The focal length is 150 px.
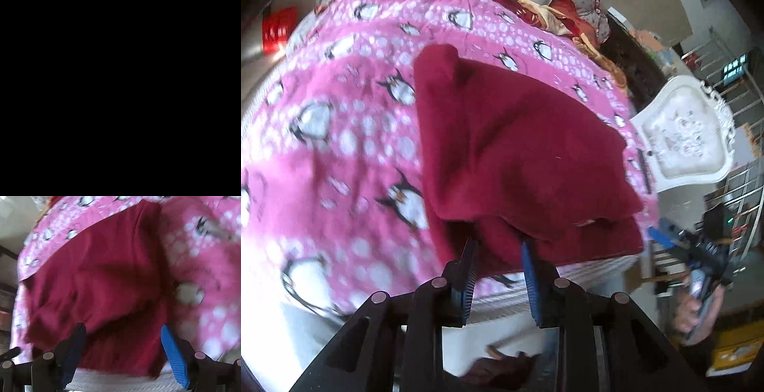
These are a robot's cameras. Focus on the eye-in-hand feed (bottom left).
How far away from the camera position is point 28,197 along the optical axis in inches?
41.09

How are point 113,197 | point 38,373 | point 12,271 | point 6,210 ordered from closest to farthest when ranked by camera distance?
point 38,373
point 113,197
point 6,210
point 12,271

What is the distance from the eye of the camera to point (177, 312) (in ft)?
0.545

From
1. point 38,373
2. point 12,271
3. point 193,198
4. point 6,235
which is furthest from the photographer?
point 12,271

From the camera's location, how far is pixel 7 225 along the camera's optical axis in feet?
3.967

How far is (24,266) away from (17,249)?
1395mm

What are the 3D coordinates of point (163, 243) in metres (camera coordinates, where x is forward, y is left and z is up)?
(0.218, -0.067, 0.078)

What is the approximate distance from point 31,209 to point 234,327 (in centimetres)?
173.3

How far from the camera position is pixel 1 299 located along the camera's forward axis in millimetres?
1906

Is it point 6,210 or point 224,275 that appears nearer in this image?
point 224,275

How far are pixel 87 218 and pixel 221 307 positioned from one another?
1.248 ft

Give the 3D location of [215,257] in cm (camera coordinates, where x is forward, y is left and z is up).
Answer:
(15.4, -11.7, 4.4)

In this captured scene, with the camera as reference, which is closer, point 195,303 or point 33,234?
point 195,303

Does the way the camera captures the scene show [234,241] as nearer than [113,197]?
Yes

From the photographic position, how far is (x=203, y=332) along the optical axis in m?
0.134

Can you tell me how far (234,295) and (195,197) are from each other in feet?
0.658

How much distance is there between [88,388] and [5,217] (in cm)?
178.6

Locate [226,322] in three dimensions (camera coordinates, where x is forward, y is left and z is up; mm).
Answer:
(118, -103, -29)

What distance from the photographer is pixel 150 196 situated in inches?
10.31

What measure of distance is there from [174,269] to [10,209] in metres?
1.723

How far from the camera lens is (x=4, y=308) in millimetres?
1200

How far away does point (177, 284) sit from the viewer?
0.598 feet

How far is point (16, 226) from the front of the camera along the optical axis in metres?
1.277
